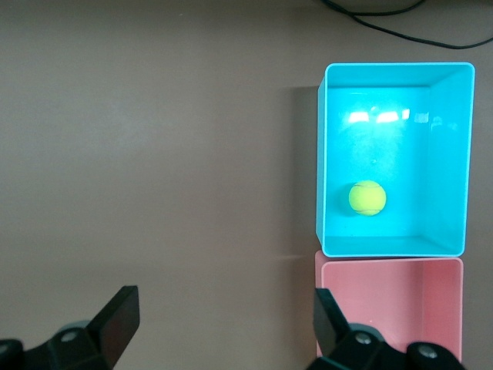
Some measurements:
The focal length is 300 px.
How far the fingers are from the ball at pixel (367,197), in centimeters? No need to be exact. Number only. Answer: 43
